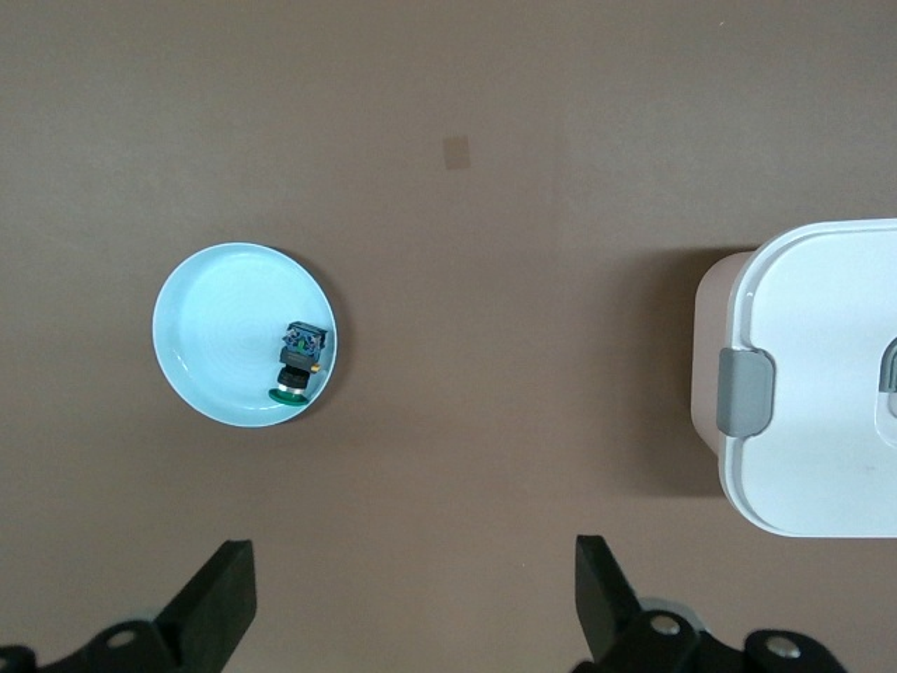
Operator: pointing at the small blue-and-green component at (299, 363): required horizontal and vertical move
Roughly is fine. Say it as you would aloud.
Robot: One hundred thirty-nine millimetres left; ten millimetres up
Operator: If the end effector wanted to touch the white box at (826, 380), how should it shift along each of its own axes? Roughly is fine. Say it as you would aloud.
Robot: Two hundred seventy-nine millimetres right; fifteen millimetres up; two hundred twenty-seven millimetres forward
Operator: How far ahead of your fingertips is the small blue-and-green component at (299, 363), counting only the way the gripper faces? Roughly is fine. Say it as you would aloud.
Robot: Three hundred sixty-four millimetres
